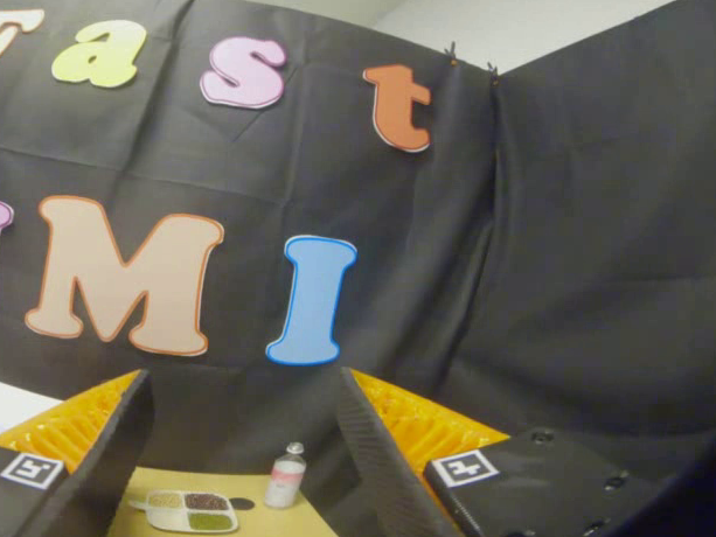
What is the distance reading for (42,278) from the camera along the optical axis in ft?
1.703

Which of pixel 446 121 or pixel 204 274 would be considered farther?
pixel 446 121

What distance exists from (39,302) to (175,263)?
0.299m

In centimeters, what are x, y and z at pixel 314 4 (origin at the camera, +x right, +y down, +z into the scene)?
(-11.7, -159.0, 153.1)

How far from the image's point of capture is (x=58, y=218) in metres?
0.526

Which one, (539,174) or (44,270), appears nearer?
(44,270)

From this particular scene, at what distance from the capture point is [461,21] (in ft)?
3.842

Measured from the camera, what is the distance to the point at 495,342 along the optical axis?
80.9 centimetres

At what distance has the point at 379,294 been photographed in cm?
81.2

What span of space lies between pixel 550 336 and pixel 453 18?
4.602 feet

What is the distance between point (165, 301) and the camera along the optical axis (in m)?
0.621

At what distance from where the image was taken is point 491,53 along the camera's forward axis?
3.463ft

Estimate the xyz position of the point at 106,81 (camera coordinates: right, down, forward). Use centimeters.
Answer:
(-50.3, -44.1, 55.0)

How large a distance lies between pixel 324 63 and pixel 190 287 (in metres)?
0.660

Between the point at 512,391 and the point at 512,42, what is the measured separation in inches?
45.79

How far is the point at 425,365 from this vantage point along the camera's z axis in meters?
0.868

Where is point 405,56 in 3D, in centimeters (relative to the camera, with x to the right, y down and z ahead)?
(17.4, -63.6, 87.0)

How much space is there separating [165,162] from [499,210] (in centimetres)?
77.8

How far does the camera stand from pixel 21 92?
1.496 feet

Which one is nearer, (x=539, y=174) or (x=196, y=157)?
(x=196, y=157)

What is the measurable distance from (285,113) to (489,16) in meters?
1.018
